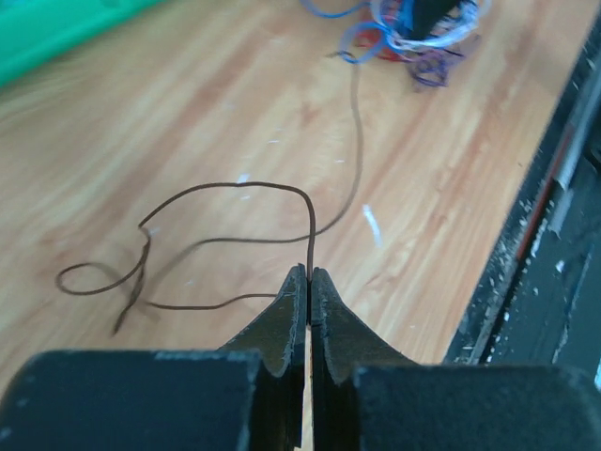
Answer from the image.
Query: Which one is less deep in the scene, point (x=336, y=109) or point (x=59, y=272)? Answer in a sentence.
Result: Point (x=59, y=272) is the nearer one.
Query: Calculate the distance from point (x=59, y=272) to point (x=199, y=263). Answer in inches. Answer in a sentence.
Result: That's roughly 3.2 inches.
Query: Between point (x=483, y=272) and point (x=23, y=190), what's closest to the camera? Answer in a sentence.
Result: Point (x=23, y=190) is closer to the camera.
